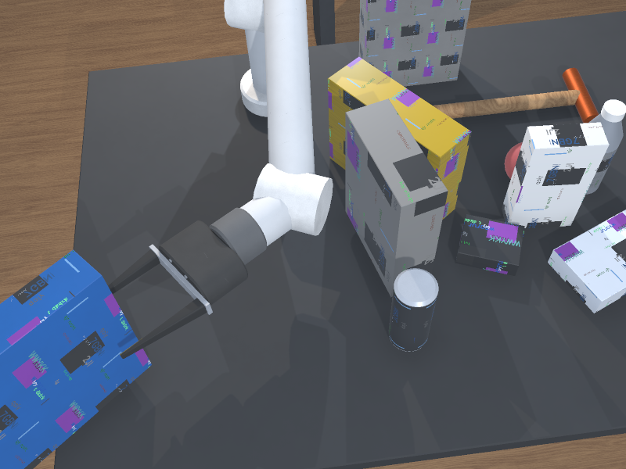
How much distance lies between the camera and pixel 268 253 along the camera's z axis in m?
1.01

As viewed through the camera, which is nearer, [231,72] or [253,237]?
[253,237]

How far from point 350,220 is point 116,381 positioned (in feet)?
1.33

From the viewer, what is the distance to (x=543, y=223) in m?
1.01

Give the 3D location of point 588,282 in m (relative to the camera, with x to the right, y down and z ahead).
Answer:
(0.369, 0.065, 0.928)

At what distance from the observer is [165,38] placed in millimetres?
2595

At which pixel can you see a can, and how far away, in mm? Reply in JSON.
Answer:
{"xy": [412, 309], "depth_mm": 817}

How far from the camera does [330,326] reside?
945mm

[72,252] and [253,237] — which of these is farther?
[253,237]

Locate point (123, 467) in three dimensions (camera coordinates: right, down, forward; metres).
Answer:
(-0.233, 0.287, 0.849)

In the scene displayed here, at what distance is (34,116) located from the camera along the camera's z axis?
94.23 inches

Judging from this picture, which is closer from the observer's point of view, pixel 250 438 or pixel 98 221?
pixel 250 438

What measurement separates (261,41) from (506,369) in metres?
0.60

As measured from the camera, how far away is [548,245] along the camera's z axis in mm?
1005

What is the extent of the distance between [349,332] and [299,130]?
0.28 metres

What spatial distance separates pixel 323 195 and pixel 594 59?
24.93 inches

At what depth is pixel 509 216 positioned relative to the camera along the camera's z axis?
3.284ft

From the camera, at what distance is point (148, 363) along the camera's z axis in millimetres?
889
